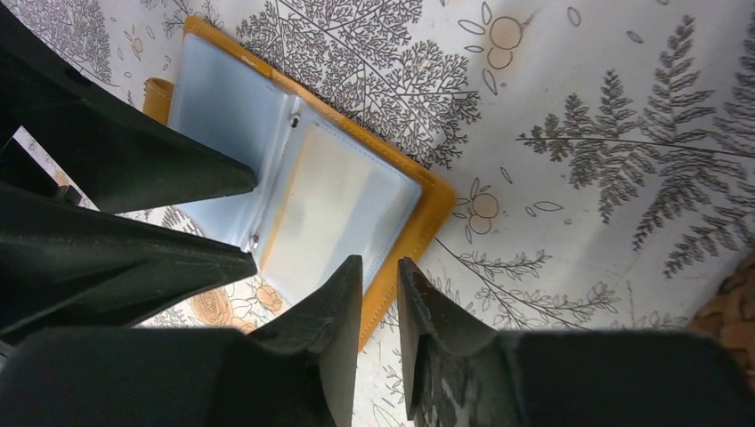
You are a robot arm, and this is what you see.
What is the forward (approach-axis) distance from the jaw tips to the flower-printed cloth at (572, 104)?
0.025 m.
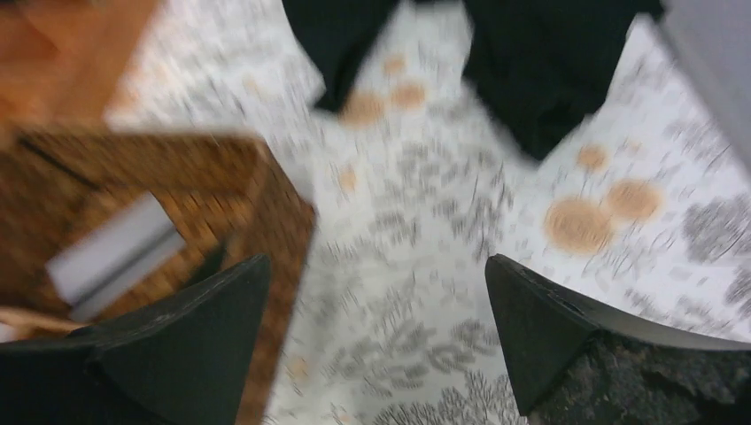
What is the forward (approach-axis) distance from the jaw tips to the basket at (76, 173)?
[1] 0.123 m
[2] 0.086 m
[1]
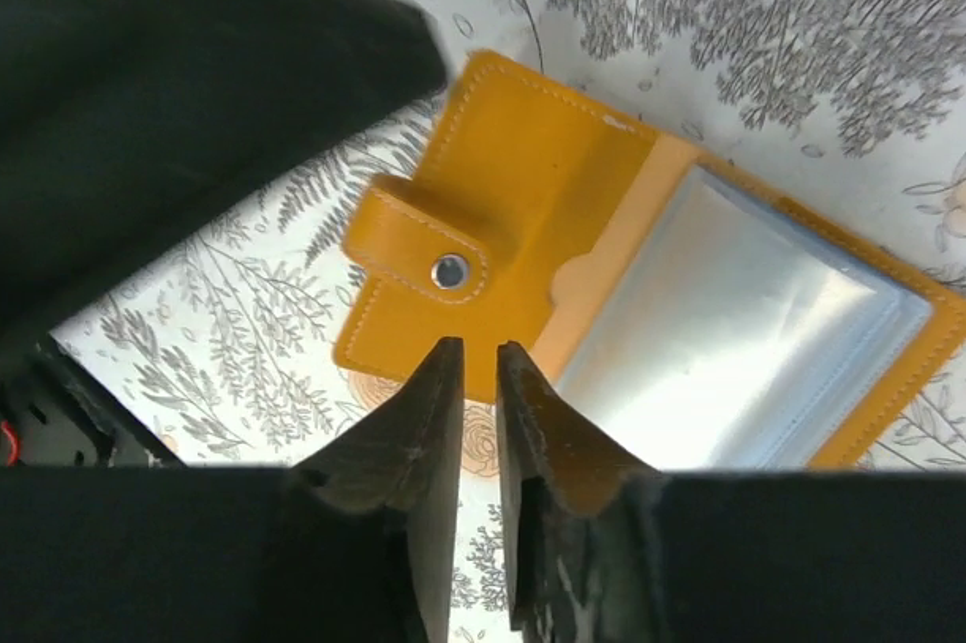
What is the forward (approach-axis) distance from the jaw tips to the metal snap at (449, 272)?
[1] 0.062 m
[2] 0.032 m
[2]
